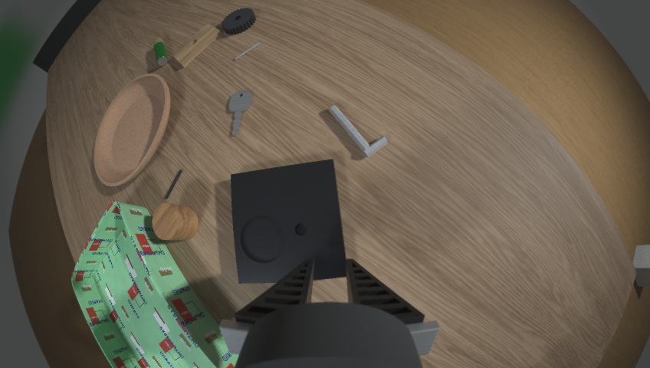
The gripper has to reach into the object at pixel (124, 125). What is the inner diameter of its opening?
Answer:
6.1 in
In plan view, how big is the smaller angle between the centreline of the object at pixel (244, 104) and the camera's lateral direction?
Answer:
88°
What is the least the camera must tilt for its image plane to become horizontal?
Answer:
13°
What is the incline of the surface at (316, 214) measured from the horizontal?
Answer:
0°
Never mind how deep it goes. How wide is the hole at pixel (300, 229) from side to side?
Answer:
0.4 in
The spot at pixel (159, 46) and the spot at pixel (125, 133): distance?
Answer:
5.6 in
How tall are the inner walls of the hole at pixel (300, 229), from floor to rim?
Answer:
0.3 in
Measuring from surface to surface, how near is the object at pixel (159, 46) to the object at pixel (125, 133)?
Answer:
1.0 in
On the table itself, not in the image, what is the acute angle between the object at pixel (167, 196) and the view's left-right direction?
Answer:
59°
